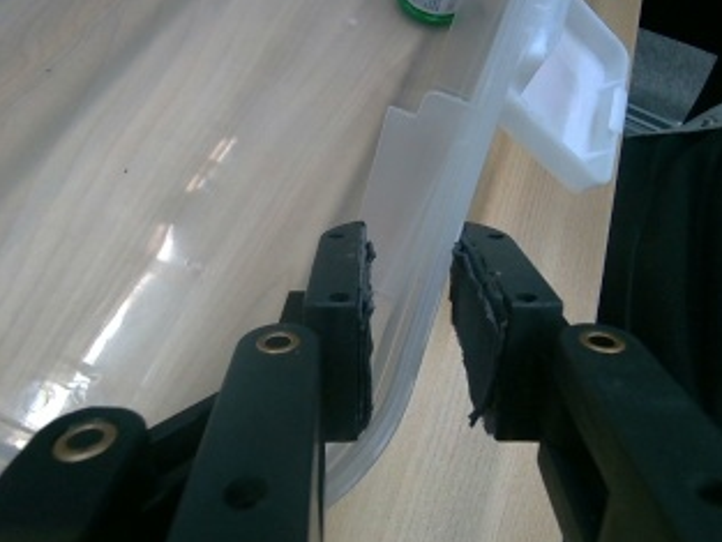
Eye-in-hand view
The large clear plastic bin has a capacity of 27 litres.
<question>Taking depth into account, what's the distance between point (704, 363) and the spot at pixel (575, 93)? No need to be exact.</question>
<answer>124 millimeters</answer>
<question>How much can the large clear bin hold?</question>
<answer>The large clear bin can hold 27 litres.</answer>
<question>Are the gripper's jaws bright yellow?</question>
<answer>No, the gripper's jaws are black.</answer>
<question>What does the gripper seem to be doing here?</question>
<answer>Reaching to grip a clear bin's edge</answer>
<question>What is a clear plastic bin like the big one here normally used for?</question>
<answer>Storing and carrying things</answer>
